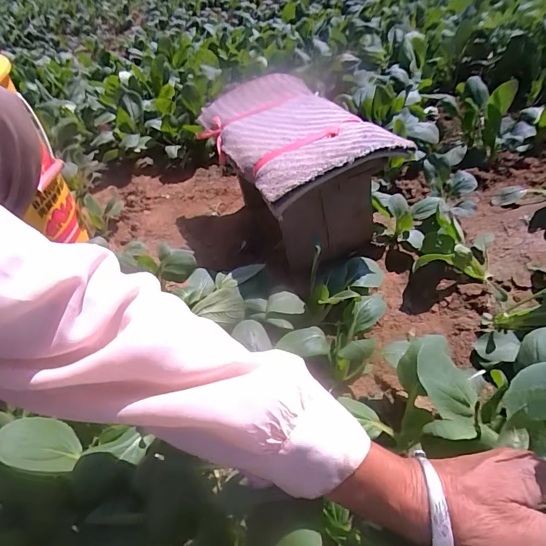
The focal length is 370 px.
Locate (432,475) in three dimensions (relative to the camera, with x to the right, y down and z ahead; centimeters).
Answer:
(9.6, 12.2, 22.6)

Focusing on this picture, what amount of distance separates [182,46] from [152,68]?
0.599 ft

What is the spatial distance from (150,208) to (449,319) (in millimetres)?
584

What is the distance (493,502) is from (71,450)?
33.4 cm

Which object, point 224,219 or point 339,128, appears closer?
point 339,128

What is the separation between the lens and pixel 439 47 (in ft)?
3.472

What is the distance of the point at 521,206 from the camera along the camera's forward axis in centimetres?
64.3

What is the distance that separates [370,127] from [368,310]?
9.33 inches

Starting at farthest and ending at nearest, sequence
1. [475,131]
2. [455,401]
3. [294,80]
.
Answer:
[475,131] → [294,80] → [455,401]

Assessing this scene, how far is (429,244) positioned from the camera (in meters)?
0.539

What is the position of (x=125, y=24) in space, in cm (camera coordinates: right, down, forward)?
(-74.4, -125.0, 188.1)

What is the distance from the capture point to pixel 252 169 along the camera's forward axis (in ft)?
1.638

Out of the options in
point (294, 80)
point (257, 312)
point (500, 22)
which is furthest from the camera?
point (500, 22)

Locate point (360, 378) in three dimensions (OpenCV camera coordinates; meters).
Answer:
(0.104, 0.126, 0.446)

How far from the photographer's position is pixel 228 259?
628 millimetres

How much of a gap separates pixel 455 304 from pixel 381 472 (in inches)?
14.04

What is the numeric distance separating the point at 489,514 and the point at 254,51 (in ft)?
3.836

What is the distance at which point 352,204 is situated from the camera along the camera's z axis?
0.532 m

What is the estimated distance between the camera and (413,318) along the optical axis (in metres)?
0.507

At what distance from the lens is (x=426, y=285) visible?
1.796 feet

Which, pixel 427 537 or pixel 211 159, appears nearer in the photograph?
pixel 427 537

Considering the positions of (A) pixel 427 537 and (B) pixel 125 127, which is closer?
(A) pixel 427 537

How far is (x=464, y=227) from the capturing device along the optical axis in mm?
625
